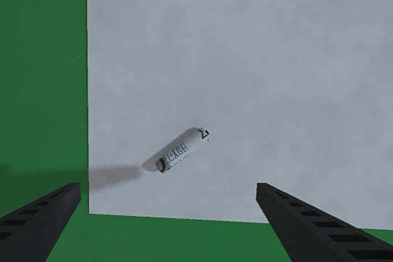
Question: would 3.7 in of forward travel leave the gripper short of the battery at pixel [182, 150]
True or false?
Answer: False.

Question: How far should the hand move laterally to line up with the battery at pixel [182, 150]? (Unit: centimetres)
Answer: 1.1 right

